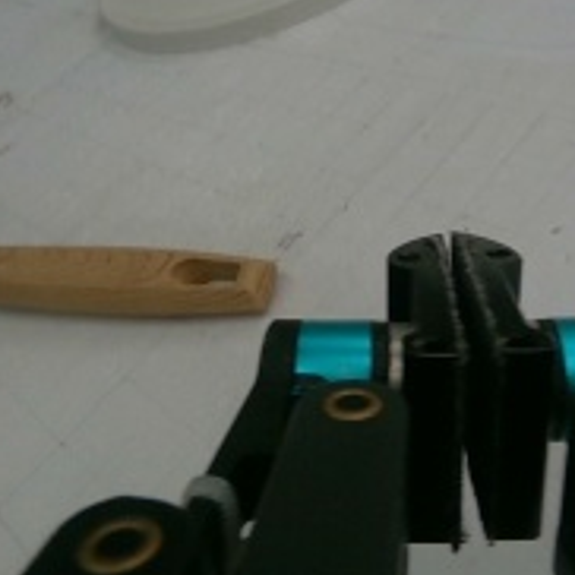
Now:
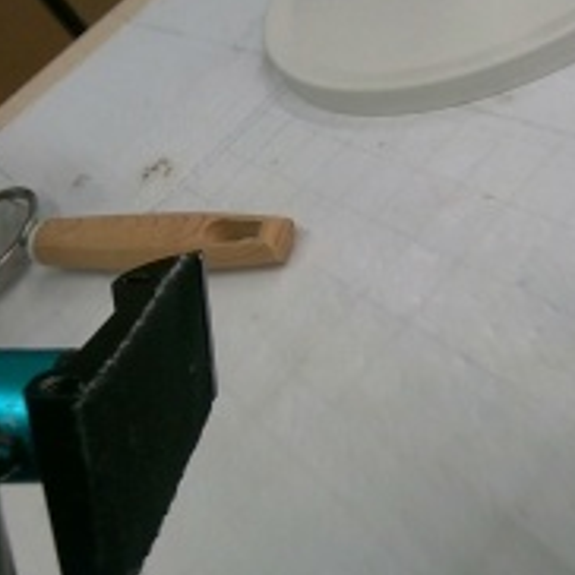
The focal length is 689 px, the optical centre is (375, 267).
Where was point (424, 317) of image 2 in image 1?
[193, 171]
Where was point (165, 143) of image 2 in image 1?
[9, 83]
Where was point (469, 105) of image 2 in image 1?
[248, 43]
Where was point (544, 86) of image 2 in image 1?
[301, 29]
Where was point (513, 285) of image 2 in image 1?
[255, 146]
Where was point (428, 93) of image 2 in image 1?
[217, 33]
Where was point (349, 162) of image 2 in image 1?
[155, 84]
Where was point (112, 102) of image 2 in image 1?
out of view
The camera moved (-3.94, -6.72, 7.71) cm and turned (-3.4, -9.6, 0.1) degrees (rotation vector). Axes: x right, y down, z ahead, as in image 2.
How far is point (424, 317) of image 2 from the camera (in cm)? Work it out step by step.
Same point in image 1: (193, 171)
Lens distortion: small
Corrected for the turn = (193, 171) rotated by (3.4, 9.6, -0.1) degrees = (311, 133)
Parallax in y = 133 - 317 = -184 px
Pixels from centre = 133 - 267 = -134 px
Depth = (focal length · move down - pixels from centre · move ahead) / parallax = (689 · (-6.72) - (-134) · 7.71) / (-184) = (-4630.08 - (-1033.14)) / (-184) = -3596.94 / (-184) = 19.5 cm
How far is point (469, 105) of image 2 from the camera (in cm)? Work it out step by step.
Same point in image 1: (248, 43)
Lens distortion: small
Corrected for the turn = (248, 43) rotated by (3.4, 9.6, -0.1) degrees = (363, 1)
Parallax in x = 363 - 469 = -106 px
Pixels from centre = 363 - 375 = -12 px
Depth = (focal length · move right - pixels from centre · move ahead) / parallax = (689 · (-3.94) - (-12) · 7.71) / (-106) = (-2714.66 - (-92.52)) / (-106) = -2622.14 / (-106) = 24.7 cm
